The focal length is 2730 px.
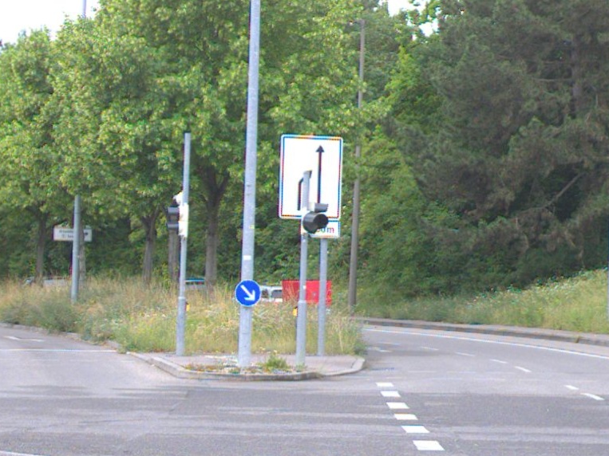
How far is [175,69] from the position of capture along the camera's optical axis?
204 feet

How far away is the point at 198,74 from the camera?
62.2 m

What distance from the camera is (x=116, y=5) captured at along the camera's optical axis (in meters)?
72.5

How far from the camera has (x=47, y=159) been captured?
78.3m

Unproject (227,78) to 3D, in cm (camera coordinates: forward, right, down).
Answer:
(6200, -173, -336)

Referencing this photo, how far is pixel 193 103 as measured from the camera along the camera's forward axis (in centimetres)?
6178

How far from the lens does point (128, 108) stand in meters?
62.0

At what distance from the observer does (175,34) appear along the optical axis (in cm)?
6345

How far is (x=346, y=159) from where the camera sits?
53.6 metres

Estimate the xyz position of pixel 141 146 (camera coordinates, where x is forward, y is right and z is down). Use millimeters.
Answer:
(60746, -3597, -1791)

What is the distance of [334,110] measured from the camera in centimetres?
6225

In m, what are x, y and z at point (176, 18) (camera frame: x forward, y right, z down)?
(63.39, -2.95, -4.79)
